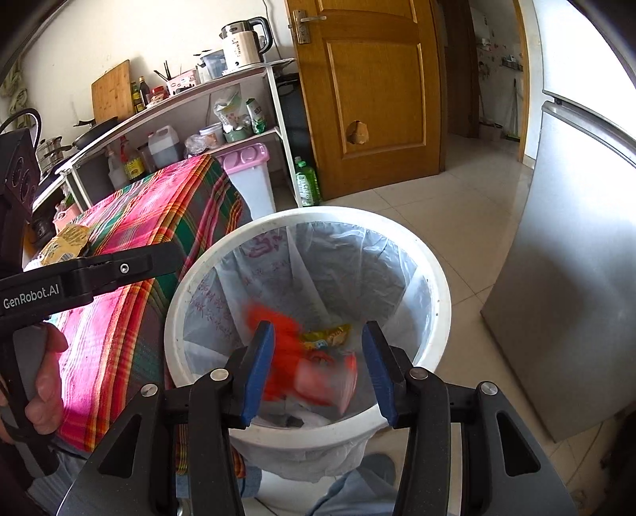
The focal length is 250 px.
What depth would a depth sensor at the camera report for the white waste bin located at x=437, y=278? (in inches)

I'd say 6.9 in.

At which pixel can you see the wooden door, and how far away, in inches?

x=378, y=99, 37.0 in

